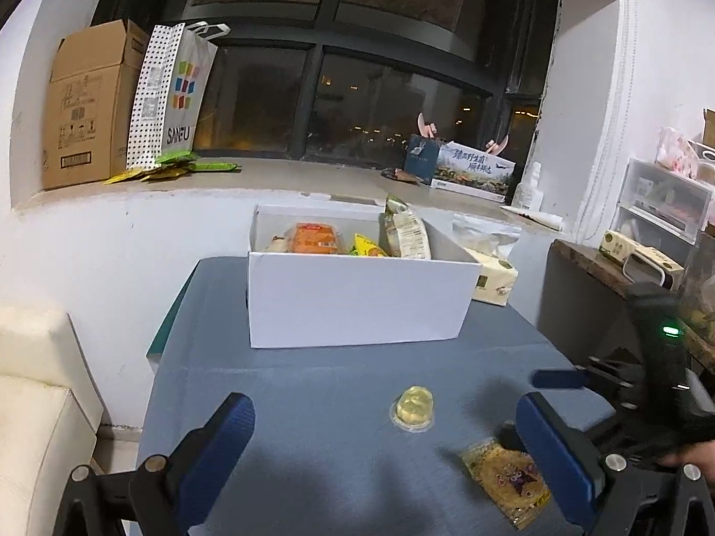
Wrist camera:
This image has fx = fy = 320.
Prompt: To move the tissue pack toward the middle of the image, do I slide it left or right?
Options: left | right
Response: left

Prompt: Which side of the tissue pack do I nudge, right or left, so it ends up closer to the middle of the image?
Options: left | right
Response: right

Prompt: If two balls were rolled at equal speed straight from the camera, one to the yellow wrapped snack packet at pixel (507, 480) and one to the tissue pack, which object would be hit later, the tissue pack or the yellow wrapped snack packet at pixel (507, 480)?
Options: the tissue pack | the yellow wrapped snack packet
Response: the tissue pack

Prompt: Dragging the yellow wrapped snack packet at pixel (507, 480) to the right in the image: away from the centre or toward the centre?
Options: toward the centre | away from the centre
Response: away from the centre

